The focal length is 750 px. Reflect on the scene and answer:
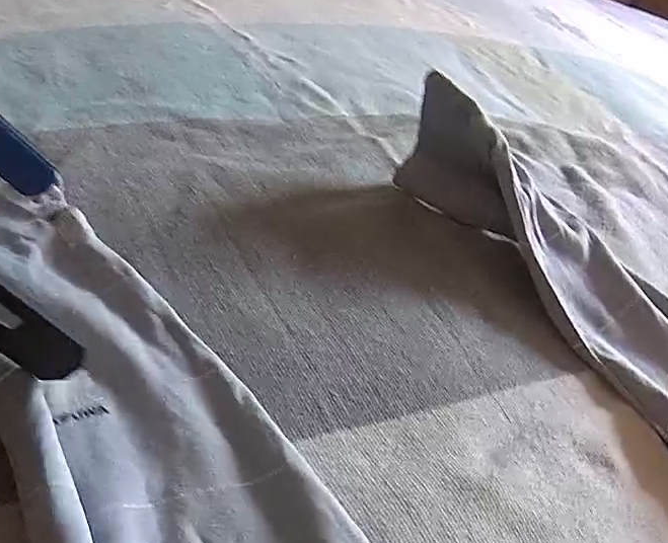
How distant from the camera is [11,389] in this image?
8.68 inches

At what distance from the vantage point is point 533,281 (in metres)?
0.38

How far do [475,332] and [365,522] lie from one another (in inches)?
4.71

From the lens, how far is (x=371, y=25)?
0.69 m

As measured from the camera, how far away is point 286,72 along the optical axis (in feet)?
1.75

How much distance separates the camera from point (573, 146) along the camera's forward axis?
0.57 metres

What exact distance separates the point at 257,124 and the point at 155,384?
0.770ft

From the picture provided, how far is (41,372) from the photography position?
0.21 meters

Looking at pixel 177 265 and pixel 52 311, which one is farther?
pixel 177 265

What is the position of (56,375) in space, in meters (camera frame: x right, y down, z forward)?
(-0.082, 0.030, 0.211)

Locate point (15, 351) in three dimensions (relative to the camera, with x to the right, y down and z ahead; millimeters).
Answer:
(-88, 21, 196)

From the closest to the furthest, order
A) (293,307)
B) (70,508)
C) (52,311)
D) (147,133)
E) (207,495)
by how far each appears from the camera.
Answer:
(70,508) < (207,495) < (52,311) < (293,307) < (147,133)

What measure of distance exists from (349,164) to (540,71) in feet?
1.26

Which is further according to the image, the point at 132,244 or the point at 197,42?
the point at 197,42

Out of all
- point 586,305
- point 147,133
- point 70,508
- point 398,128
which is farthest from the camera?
point 398,128

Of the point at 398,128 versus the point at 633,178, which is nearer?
the point at 398,128

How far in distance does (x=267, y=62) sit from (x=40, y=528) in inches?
16.46

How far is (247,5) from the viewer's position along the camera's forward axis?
26.04 inches

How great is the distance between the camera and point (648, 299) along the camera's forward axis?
1.195 ft

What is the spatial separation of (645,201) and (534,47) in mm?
331

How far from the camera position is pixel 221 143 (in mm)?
419

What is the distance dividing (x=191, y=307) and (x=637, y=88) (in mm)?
705

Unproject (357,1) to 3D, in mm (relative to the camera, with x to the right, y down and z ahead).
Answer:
(37, -280, 753)
